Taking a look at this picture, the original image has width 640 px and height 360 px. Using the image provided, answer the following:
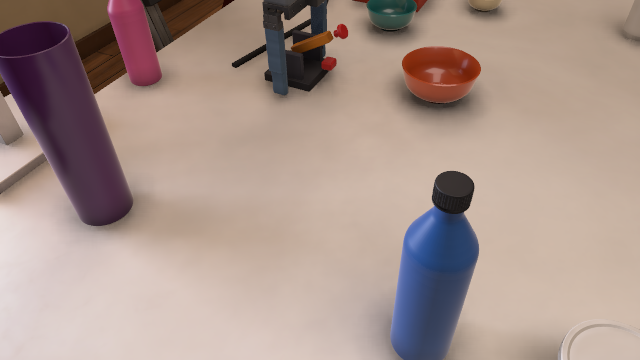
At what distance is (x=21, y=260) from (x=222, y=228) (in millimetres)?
239

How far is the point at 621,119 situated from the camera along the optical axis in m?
0.765

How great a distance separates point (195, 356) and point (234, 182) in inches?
10.00

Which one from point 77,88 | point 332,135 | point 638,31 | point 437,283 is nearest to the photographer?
point 437,283

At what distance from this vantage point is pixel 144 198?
662 mm

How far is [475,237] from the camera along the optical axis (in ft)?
1.268

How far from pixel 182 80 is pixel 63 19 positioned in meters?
1.847

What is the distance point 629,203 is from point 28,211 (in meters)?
0.781

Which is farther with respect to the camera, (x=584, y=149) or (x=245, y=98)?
(x=245, y=98)

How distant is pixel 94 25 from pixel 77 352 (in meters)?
2.393

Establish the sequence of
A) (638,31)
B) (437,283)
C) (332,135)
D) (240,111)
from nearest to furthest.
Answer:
(437,283) → (332,135) → (240,111) → (638,31)

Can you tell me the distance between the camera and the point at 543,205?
0.635 meters

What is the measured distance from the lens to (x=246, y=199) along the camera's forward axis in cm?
65.6

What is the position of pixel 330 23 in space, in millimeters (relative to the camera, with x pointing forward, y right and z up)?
(1028, 22, 326)

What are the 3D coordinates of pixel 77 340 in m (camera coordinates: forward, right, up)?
(0.511, -0.251, -0.166)

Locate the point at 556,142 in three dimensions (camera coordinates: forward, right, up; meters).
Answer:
(0.728, 0.348, 0.055)

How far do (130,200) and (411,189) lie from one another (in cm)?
37.0

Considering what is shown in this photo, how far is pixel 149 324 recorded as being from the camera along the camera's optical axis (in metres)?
0.523

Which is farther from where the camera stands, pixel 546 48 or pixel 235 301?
pixel 546 48

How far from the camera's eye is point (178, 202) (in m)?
0.655

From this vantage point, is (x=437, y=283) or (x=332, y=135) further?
(x=332, y=135)

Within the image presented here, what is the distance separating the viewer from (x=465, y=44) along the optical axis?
95.0 centimetres

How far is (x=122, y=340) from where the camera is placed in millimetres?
510
